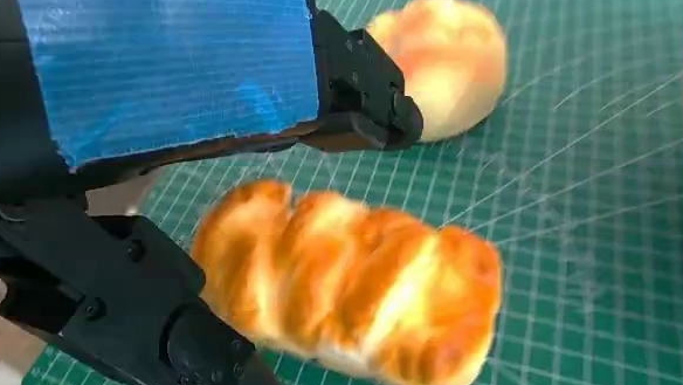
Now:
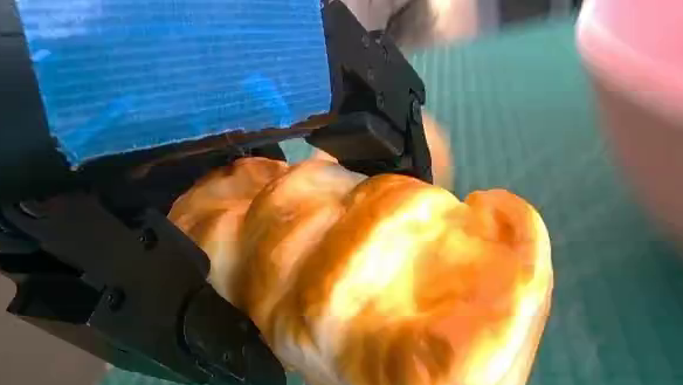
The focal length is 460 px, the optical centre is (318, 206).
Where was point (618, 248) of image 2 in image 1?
[658, 195]
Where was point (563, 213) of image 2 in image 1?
[612, 145]
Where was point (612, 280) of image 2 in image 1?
[641, 226]
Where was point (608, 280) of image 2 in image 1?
[637, 226]
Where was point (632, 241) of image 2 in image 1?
[675, 190]
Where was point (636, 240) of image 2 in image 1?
[680, 190]
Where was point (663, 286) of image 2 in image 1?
out of view
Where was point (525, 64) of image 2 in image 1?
out of view
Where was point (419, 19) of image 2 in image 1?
out of view
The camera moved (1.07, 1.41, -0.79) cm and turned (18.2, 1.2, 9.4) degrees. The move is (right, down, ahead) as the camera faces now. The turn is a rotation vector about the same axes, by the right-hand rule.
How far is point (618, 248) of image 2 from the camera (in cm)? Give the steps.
Same point in image 1: (658, 195)
Lens distortion: small
Without the rotation = (658, 195) rotated by (-18.2, -1.2, -9.4) degrees = (657, 287)
Parallax in x = 657 - 618 = 39 px
Pixels from centre = 657 - 318 = 339 px
Depth = (focal length · move right - pixels from centre · move ahead) / parallax = (460 · 1.07 - 339 · (-0.79)) / 39 = (492.2 - (-267.81)) / 39 = 760.01 / 39 = 19.5 cm
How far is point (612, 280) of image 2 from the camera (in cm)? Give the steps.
Same point in image 1: (641, 226)
Lens distortion: small
Without the rotation = (641, 226) rotated by (-18.2, -1.2, -9.4) degrees = (653, 321)
Parallax in x = 653 - 612 = 41 px
Pixels from centre = 653 - 318 = 335 px
Depth = (focal length · move right - pixels from centre · move ahead) / parallax = (460 · 1.07 - 335 · (-0.79)) / 41 = (492.2 - (-264.65)) / 41 = 756.85 / 41 = 18.5 cm
